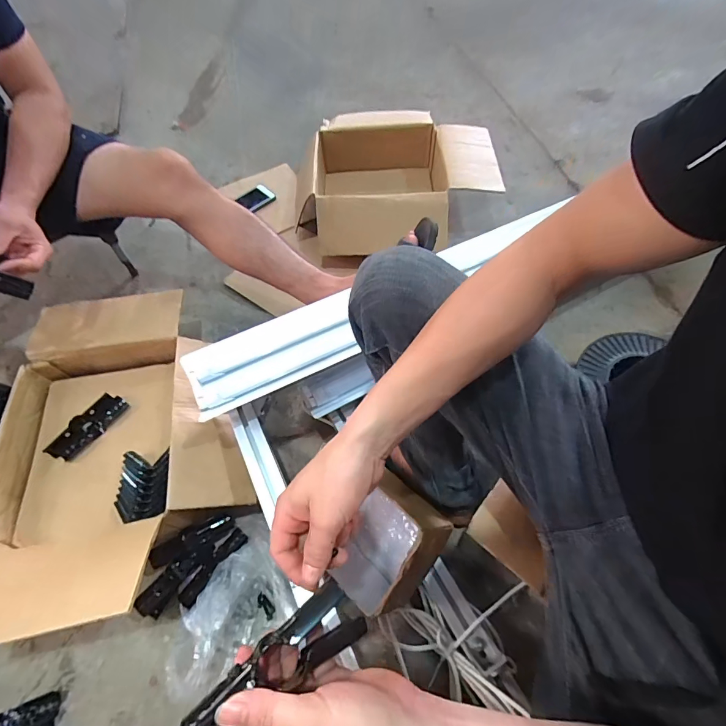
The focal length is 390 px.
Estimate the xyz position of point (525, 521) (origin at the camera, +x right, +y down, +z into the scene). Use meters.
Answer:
(0.216, 0.210, 0.522)

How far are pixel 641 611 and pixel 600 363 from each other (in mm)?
470

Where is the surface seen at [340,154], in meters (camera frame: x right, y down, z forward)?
(-0.066, -0.595, 1.121)

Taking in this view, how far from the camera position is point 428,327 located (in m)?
0.35

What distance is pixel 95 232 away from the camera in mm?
807

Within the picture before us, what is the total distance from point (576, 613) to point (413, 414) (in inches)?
9.48

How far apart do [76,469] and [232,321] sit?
0.42 m

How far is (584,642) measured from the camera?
345 millimetres

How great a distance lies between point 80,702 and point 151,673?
0.323ft

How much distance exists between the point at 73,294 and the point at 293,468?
77.6 cm

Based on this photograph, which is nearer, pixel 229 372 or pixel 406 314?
pixel 406 314

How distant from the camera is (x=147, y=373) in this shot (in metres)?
0.76

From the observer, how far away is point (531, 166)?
113.8 centimetres

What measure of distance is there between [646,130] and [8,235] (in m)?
0.80

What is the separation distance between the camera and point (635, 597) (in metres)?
0.34

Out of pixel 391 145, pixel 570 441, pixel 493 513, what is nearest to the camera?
pixel 570 441

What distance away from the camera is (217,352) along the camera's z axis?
0.62 metres

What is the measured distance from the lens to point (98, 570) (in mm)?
519

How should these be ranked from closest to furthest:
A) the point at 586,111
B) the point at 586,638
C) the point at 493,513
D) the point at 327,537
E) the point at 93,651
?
1. the point at 327,537
2. the point at 586,638
3. the point at 493,513
4. the point at 93,651
5. the point at 586,111

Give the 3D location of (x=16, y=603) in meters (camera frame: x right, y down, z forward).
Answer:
(-0.428, 0.298, 0.485)

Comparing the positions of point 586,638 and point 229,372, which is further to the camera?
point 229,372

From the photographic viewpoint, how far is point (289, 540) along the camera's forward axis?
0.33 m

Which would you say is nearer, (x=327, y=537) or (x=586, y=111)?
(x=327, y=537)
